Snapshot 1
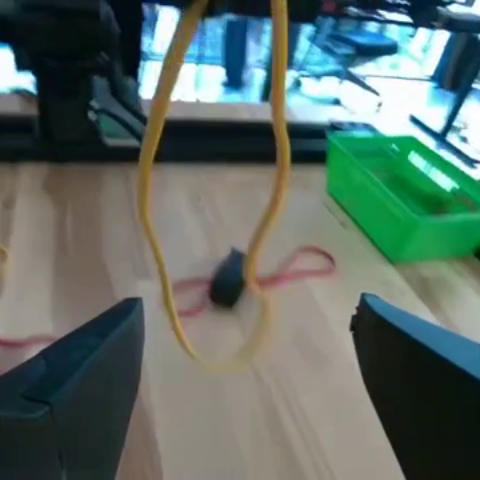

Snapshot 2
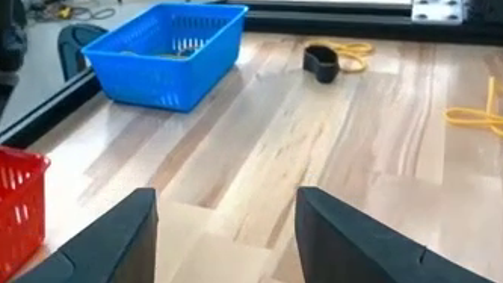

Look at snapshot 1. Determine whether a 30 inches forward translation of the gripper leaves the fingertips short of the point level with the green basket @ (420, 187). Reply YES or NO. NO
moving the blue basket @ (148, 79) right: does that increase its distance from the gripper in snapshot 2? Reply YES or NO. NO
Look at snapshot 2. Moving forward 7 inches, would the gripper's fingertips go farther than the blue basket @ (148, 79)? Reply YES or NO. NO
